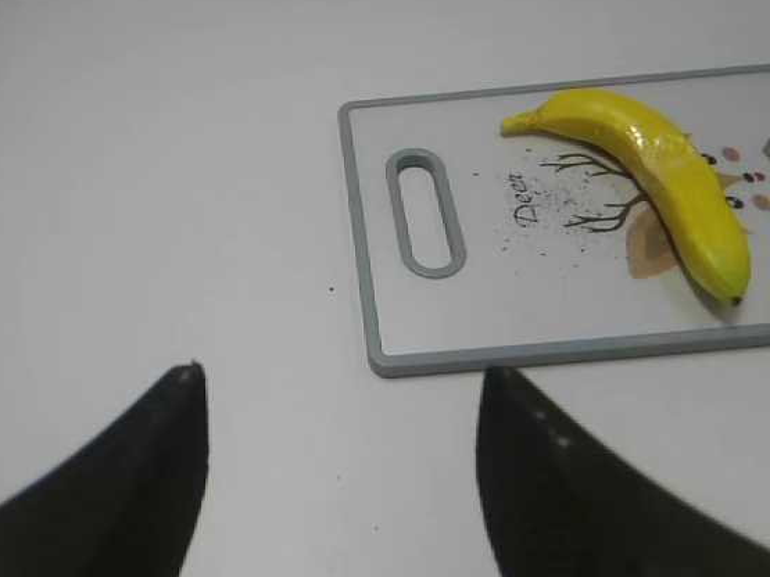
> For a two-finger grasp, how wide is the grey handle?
Around 4.1 cm
